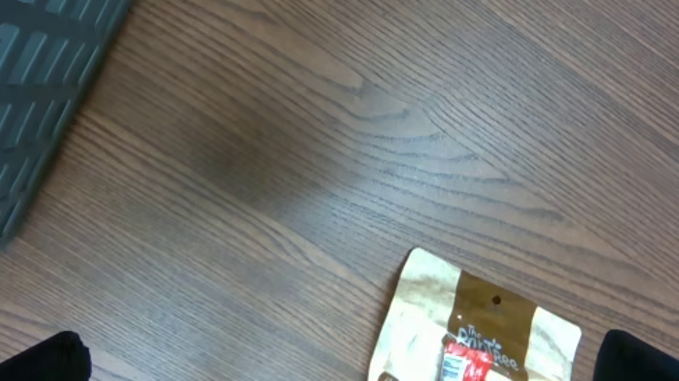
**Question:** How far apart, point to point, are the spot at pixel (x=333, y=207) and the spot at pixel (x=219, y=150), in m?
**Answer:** About 0.094 metres

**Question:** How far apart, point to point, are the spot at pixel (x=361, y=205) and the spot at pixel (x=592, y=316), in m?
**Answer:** About 0.214 metres

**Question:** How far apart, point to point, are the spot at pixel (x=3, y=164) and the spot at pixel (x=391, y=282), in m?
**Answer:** About 0.265 metres

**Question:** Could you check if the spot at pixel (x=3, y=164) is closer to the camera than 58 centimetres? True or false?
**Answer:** True

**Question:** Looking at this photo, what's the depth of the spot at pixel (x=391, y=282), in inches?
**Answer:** About 13.9 inches

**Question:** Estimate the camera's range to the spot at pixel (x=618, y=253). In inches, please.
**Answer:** About 14.3 inches

